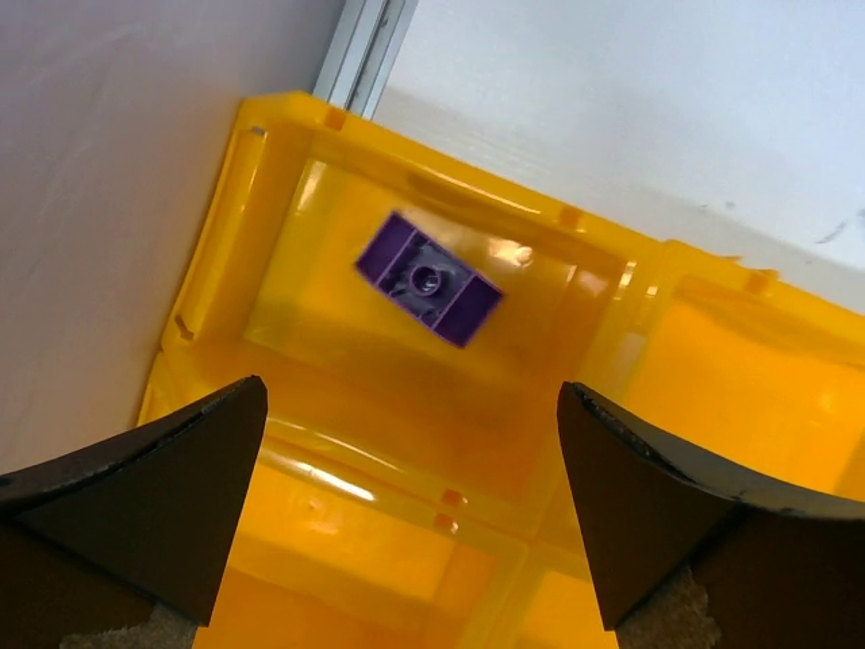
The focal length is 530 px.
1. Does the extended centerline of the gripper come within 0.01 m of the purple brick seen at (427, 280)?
no
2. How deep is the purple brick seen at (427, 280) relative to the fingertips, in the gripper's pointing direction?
7.7 cm
